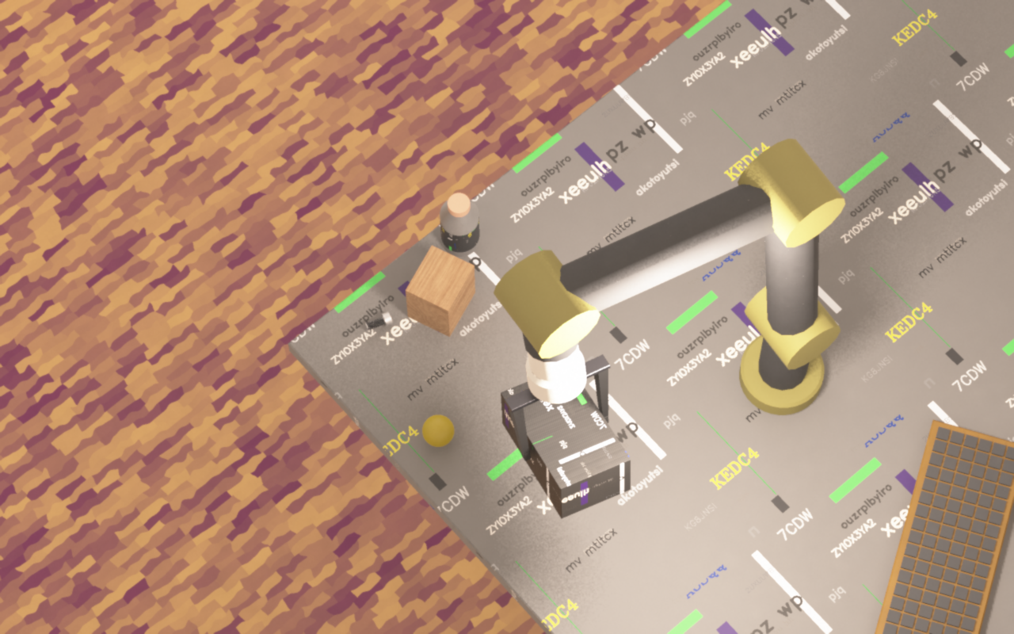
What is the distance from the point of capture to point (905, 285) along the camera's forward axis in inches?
161.58

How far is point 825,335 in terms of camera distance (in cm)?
384.2

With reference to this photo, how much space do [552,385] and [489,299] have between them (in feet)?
1.855

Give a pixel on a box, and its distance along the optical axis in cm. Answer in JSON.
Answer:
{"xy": [571, 452], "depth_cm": 364.5}

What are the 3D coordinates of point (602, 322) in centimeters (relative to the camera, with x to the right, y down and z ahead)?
(13.0, 0.8, 408.4)

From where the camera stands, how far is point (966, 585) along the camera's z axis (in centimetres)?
391.7

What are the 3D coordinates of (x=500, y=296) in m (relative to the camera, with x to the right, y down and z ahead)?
(-0.008, -0.023, 3.470)

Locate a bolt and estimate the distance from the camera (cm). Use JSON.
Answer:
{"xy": [380, 321], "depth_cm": 407.2}

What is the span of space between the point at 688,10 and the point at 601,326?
139.3cm

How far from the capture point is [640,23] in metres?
5.333

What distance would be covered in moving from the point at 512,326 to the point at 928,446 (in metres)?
0.583

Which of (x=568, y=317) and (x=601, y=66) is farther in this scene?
(x=601, y=66)

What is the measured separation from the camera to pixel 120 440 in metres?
5.026

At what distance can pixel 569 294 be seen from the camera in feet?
11.285

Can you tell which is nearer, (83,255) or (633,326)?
(633,326)

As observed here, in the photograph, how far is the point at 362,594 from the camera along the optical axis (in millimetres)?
4918

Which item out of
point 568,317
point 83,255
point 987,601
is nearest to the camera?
point 568,317

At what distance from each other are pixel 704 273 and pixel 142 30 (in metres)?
1.590

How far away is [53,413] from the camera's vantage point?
5.046 metres
